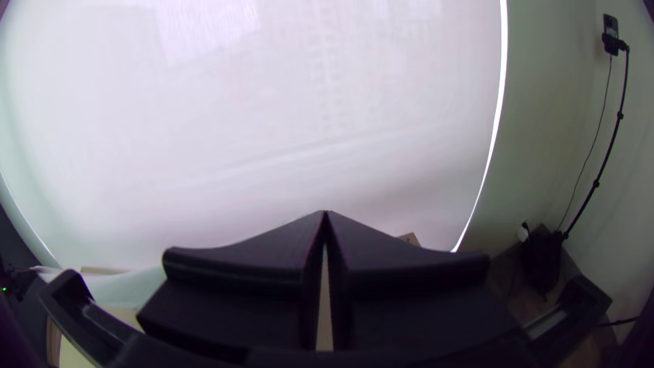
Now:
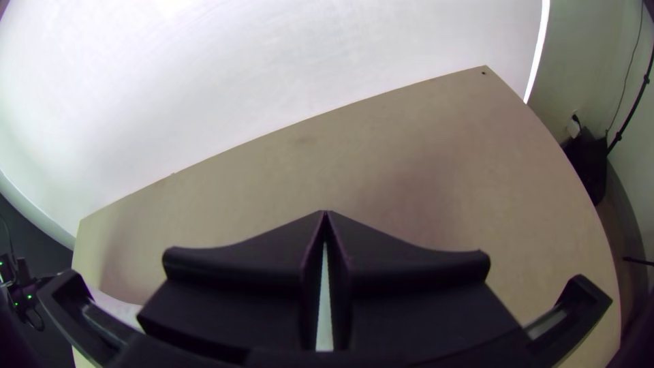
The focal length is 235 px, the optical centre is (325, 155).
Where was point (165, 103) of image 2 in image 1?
[194, 234]
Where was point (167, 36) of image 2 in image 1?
[204, 201]
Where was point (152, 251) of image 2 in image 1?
hidden
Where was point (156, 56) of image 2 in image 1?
[193, 208]
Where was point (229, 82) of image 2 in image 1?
[241, 234]
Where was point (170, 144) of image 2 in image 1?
hidden
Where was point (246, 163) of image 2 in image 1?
hidden
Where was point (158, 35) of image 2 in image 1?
[197, 198]
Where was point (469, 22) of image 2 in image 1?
[407, 202]
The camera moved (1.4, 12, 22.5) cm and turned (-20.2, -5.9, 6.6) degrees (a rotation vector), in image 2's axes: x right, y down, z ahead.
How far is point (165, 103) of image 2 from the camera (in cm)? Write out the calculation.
In image 1: (194, 234)
Lens distortion: too large to triangulate
Depth ≈ 30.0 cm
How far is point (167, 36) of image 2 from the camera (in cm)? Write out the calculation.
In image 1: (204, 201)
Lens distortion: too large to triangulate
Depth ≈ 22.9 cm
